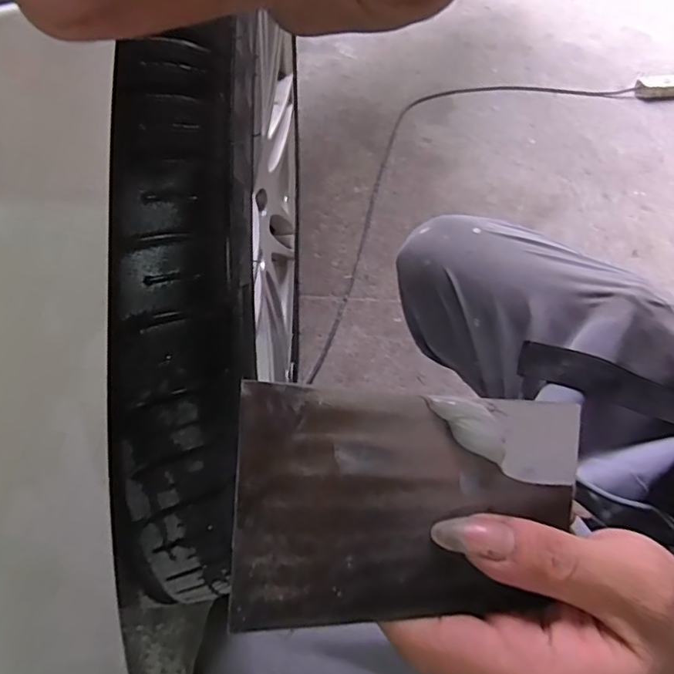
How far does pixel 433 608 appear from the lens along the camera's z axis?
0.194 m

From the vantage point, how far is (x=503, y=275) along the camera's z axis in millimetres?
511

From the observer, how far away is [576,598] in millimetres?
195

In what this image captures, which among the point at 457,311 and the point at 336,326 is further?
the point at 336,326

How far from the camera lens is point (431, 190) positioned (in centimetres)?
107.8

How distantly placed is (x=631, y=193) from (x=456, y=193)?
348mm

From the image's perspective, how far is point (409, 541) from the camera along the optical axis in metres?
0.197

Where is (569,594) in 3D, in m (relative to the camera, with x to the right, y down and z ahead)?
(0.077, 0.085, 0.195)

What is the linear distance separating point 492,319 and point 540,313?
0.141 ft

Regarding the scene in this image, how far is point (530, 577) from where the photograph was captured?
7.66 inches

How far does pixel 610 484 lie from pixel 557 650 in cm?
28.0

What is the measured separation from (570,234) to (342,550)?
98.4cm

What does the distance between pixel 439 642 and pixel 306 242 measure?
868mm

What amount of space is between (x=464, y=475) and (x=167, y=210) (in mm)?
164

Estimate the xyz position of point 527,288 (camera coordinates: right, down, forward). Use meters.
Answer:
(0.172, -0.046, 0.498)

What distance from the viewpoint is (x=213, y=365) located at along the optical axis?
27.2cm

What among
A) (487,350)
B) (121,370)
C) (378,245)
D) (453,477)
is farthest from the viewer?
(378,245)

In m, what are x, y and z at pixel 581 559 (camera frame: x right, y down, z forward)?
(0.081, 0.073, 0.194)

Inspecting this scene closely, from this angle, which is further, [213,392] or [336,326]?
[336,326]

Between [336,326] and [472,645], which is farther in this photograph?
[336,326]

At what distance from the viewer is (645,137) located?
1.182 metres

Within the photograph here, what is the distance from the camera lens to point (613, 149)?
1.164 metres

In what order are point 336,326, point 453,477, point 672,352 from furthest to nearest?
point 336,326 → point 672,352 → point 453,477
